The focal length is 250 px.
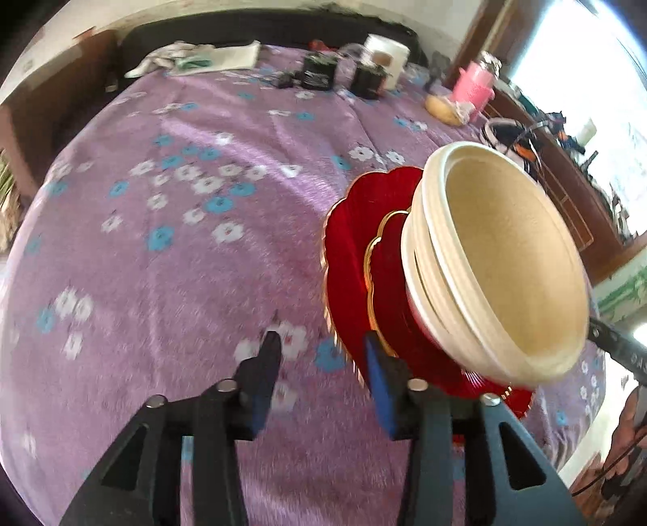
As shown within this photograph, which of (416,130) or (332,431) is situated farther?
(416,130)

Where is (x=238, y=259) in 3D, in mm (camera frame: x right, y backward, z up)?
(-58, -166, 8)

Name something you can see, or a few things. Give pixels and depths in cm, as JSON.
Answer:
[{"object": "purple flowered cloth", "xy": [170, 251], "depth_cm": 15.7}]

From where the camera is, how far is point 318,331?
155 millimetres

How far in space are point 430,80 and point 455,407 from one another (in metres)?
0.681

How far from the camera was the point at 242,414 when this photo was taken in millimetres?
66

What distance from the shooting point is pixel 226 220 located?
0.588ft

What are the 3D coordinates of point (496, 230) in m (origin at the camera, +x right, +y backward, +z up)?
(0.124, -0.143, 0.029)

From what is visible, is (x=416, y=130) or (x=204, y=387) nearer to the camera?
(x=204, y=387)

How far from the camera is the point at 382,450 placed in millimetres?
124

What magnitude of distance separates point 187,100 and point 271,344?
36.1 cm

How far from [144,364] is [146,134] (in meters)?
0.261

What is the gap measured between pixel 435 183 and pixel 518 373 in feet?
0.290

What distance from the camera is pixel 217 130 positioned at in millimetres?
223

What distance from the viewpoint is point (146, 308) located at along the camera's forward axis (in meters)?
0.135

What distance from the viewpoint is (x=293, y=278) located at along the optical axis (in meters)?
0.169

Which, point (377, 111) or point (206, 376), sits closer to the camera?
point (206, 376)

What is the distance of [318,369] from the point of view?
0.472 ft
